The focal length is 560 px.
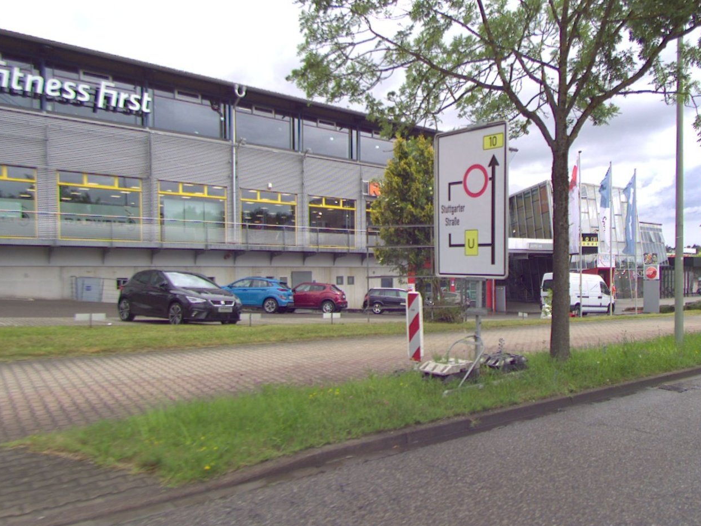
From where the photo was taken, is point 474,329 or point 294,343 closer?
point 294,343

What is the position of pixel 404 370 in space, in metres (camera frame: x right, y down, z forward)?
(0.77, 1.47, 7.82)

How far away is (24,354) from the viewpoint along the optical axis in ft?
31.6

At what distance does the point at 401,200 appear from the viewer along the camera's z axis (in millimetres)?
17384

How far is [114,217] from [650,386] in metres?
23.7

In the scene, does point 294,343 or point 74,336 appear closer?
point 74,336

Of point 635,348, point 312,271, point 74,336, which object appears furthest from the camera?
point 312,271

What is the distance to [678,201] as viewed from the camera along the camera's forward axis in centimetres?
1179

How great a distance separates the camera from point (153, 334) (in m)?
11.6

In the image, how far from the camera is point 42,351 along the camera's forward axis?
9.84 metres

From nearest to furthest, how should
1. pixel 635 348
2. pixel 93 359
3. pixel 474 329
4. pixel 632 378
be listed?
pixel 632 378, pixel 93 359, pixel 635 348, pixel 474 329

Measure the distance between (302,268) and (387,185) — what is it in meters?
14.7

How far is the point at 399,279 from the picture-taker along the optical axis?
57.8 ft

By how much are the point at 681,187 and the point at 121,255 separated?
74.5 ft

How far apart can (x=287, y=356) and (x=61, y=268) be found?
60.4 feet

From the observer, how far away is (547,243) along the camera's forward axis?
4033cm

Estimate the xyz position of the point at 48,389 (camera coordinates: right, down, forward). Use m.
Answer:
(-3.78, 1.54, 7.26)

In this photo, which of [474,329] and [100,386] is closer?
[100,386]

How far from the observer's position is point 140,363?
9137 millimetres

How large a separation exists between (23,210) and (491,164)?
891 inches

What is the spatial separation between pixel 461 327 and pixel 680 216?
630cm

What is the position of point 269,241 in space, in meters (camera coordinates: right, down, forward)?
(-4.04, -1.00, 28.74)

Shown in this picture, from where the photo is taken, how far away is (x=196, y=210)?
28913mm
